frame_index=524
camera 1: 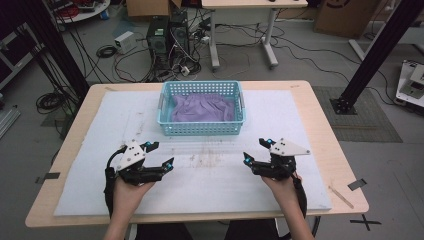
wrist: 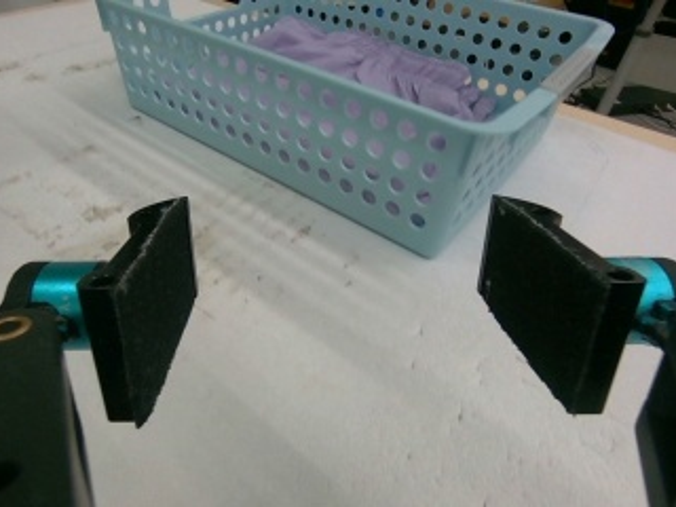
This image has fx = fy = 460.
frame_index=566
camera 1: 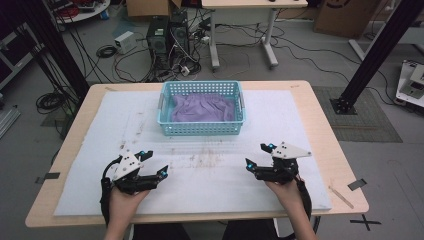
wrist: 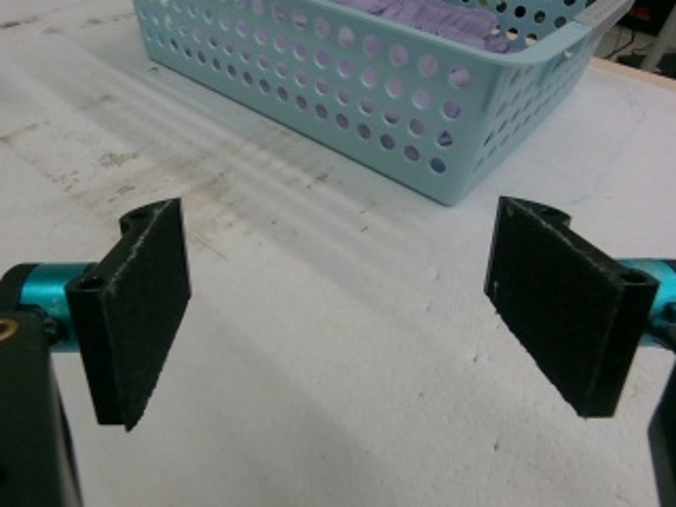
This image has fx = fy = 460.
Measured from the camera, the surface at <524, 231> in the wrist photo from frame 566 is 10 centimeters away.
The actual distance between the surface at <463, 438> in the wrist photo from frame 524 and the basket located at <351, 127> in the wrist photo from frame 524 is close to 15 centimeters.
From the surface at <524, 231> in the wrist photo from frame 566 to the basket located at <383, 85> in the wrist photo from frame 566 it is 14 centimeters.
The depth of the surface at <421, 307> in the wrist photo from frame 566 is 20 centimeters.
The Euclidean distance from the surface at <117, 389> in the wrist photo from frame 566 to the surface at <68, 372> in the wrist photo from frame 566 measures 11 centimeters.
